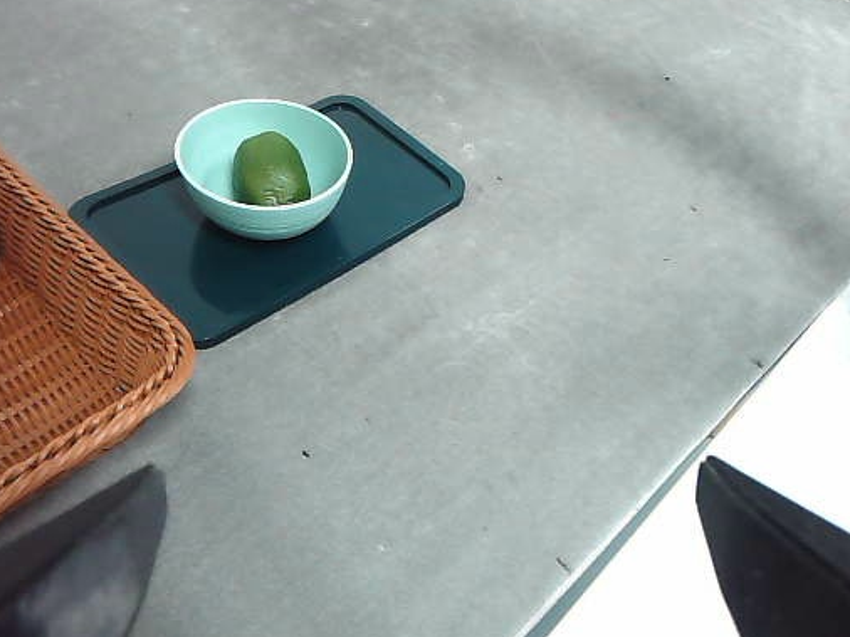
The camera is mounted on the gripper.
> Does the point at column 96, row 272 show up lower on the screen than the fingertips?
no
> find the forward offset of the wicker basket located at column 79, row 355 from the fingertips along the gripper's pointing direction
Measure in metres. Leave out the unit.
0.316
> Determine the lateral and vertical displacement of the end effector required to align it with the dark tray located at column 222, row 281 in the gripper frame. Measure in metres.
left 0.147, then down 0.103
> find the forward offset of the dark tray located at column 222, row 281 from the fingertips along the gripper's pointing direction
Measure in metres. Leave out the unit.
0.392
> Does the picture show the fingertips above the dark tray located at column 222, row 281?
no
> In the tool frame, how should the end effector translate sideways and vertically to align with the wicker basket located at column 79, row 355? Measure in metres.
left 0.215, then down 0.124
